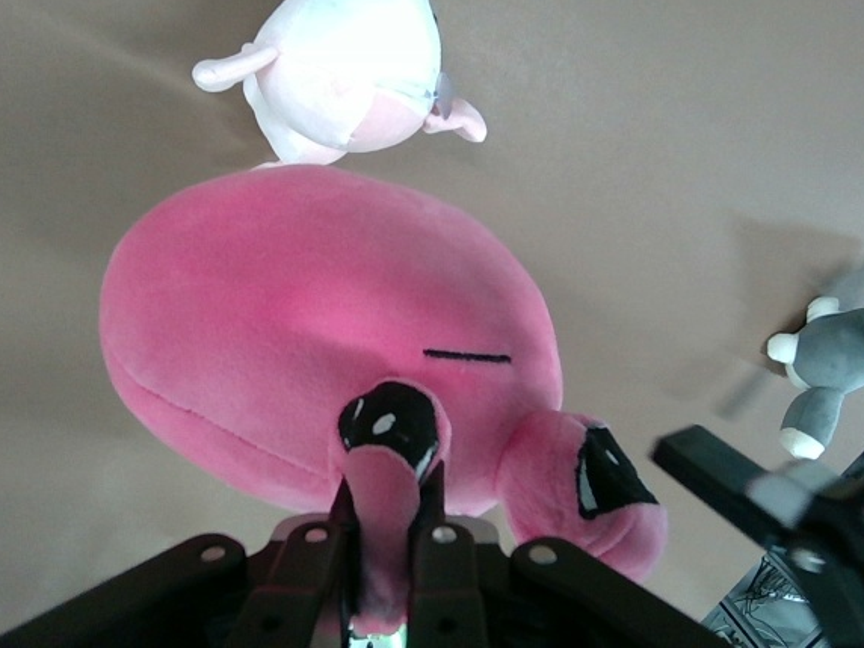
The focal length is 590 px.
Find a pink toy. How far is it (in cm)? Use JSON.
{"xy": [313, 327], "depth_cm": 17.3}
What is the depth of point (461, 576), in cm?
10.2
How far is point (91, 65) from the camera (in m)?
0.39
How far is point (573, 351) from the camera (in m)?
0.65
